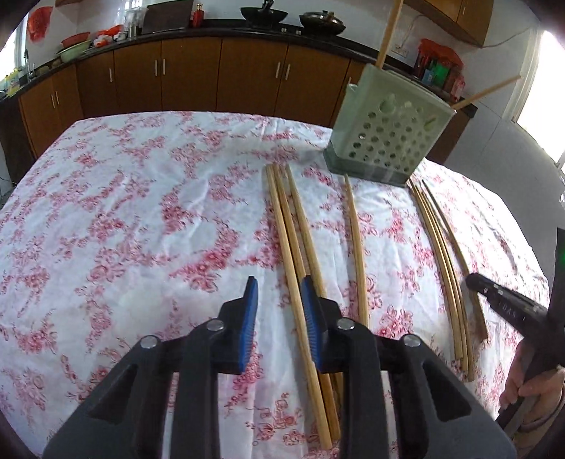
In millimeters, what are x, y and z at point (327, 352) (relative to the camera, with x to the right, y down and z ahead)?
(15, 42, 67)

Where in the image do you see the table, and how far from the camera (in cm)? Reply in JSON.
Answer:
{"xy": [119, 210], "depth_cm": 16.6}

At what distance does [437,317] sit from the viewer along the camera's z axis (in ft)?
0.531

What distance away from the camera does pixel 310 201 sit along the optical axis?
8.75 inches

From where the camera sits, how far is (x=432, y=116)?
7.50 inches

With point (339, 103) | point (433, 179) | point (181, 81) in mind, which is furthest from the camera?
point (339, 103)

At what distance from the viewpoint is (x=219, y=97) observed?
1148 millimetres

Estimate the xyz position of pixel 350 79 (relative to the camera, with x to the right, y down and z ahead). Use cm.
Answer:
(41.8, -91.3, 107.7)

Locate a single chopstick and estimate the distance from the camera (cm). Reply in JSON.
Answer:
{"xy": [355, 243], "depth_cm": 19.4}

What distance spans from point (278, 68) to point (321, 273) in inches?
50.73

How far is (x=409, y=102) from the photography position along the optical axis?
0.181 meters

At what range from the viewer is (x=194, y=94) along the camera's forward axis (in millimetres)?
1109

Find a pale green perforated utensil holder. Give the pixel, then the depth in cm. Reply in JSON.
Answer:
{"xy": [386, 138], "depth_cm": 22.4}

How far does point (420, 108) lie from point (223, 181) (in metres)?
0.233

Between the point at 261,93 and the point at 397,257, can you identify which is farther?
the point at 261,93

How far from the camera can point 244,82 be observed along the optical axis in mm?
1086

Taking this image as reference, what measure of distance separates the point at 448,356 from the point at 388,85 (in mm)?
268

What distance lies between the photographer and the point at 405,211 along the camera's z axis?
0.824 ft

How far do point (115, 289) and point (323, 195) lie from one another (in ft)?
0.706

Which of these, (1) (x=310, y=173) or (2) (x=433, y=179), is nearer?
(1) (x=310, y=173)
